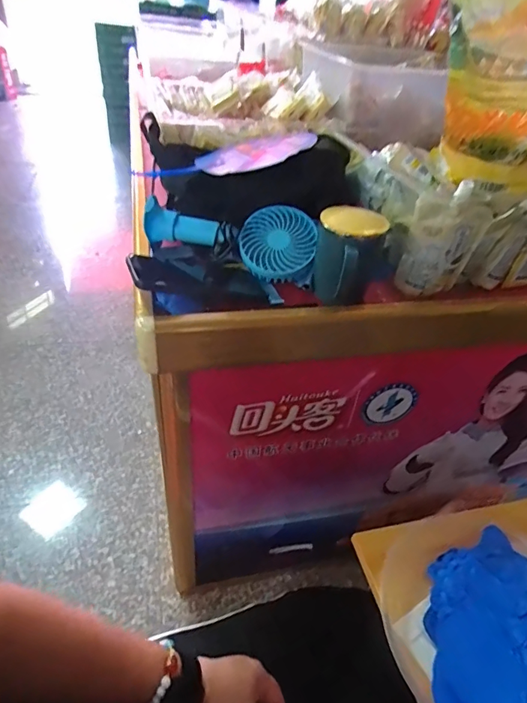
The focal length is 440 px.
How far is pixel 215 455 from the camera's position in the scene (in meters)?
0.637

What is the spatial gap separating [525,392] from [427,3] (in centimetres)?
78.4

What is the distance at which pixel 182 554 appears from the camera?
801 millimetres

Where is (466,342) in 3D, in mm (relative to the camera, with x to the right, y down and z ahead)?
(270, -12, 585)

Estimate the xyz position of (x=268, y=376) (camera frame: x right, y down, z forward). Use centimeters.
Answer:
(0.6, 3.2, 55.9)

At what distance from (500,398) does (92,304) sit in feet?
4.148

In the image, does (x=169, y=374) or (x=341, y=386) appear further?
(x=341, y=386)

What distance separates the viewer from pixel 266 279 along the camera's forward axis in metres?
0.560

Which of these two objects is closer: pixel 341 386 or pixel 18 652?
pixel 18 652

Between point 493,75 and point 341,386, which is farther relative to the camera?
point 341,386

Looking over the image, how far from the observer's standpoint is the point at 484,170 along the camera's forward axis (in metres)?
0.533

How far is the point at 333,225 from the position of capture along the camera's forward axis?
51.3cm

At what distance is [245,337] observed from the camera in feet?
1.644

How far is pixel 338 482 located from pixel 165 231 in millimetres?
490

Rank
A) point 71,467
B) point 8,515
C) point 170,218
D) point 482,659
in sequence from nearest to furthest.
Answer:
1. point 482,659
2. point 170,218
3. point 8,515
4. point 71,467

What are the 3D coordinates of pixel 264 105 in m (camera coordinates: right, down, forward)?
(0.002, -0.424, 0.758)

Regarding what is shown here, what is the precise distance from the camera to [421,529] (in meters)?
0.530

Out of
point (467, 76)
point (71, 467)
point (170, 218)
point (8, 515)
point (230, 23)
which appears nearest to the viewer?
point (467, 76)

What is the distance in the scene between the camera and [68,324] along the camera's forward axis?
1414mm

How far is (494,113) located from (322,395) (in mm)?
386

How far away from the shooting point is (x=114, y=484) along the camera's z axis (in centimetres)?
105.3

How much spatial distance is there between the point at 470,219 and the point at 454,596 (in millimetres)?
418

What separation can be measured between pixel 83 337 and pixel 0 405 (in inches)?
12.51
